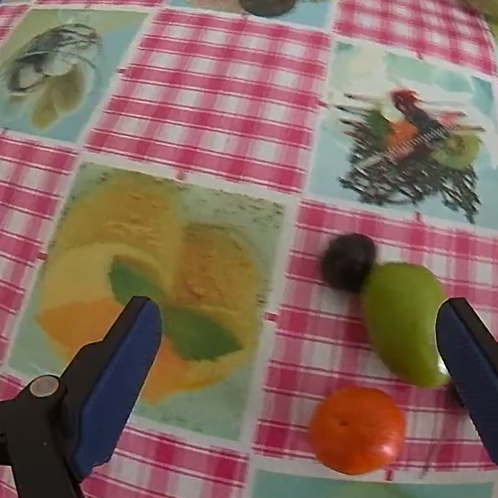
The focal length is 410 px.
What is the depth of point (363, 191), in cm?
21.2
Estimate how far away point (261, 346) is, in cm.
17.1
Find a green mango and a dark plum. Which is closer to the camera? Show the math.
Green mango: at (403, 340), depth ≈ 14.9 cm
Dark plum: at (349, 263), depth ≈ 17.2 cm
Compare the depths: 14.9 < 17.2
Closer: green mango
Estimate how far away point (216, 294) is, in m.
0.179
